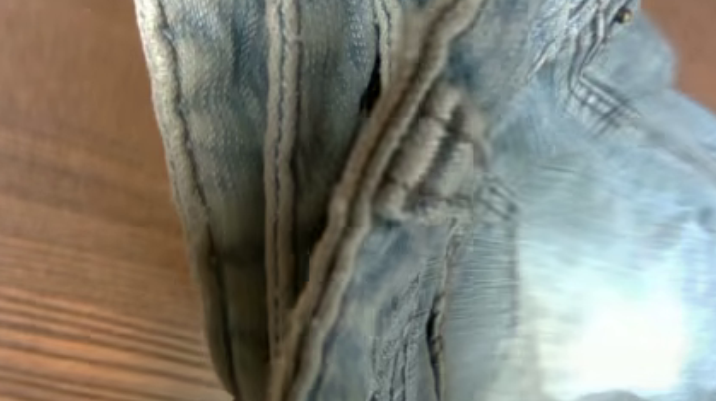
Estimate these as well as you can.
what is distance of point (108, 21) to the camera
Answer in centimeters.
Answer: 16.7 cm
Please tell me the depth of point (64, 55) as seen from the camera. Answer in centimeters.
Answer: 16.4 cm
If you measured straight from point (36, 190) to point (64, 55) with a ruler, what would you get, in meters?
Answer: 0.045 m
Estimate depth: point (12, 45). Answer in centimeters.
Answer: 15.6 cm
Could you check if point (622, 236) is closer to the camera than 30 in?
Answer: yep
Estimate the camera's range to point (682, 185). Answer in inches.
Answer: 13.2 in
